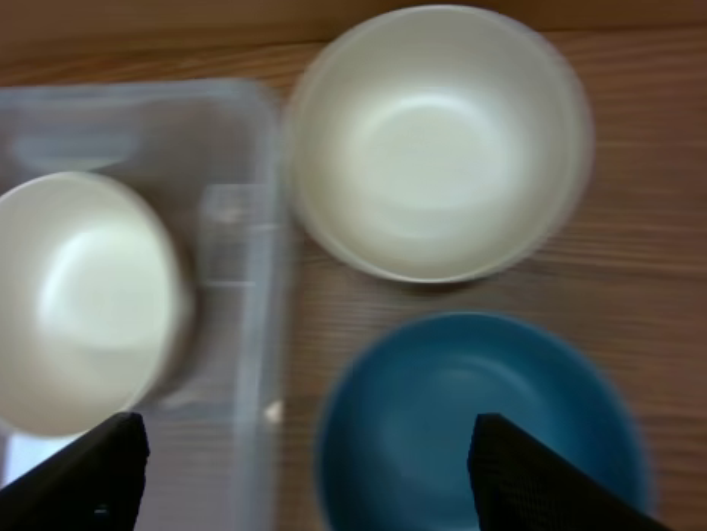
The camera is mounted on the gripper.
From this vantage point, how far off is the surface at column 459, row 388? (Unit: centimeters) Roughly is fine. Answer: 33
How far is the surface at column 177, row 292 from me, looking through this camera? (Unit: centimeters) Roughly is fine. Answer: 29
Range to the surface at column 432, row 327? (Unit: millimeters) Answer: 318
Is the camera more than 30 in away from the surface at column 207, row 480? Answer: nope
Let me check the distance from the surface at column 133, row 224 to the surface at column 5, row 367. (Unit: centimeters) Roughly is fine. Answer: 12
